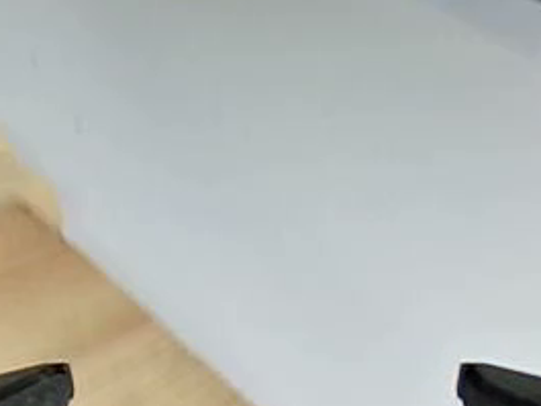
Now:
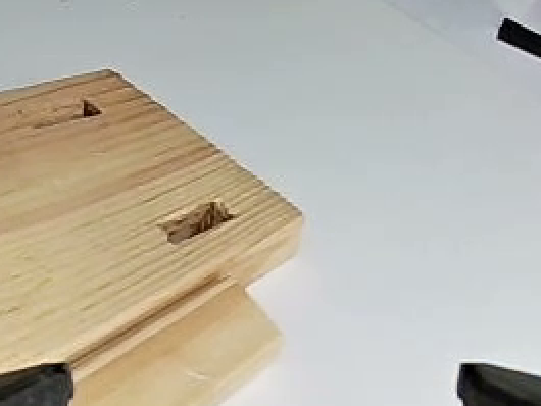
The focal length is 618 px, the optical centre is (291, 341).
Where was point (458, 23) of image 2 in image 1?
out of view
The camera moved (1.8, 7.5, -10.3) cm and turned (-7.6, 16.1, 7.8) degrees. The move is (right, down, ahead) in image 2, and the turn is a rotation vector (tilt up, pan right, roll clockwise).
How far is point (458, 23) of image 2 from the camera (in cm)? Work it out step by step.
Same point in image 1: out of view, so can't triangulate
Estimated depth ≈ 57.0 cm
